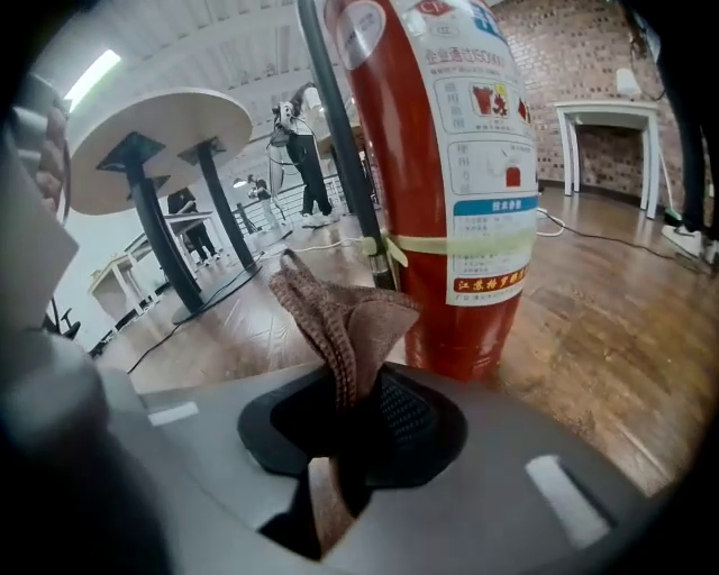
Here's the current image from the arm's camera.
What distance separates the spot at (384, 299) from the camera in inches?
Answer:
Approximately 4.0 inches.
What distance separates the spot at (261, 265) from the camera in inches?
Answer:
Approximately 29.8 inches.
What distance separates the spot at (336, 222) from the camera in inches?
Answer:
Approximately 48.4 inches.
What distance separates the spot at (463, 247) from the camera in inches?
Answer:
Approximately 3.2 inches.
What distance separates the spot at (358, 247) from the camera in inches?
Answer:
Approximately 24.9 inches.
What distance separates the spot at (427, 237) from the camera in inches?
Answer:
Approximately 3.5 inches.
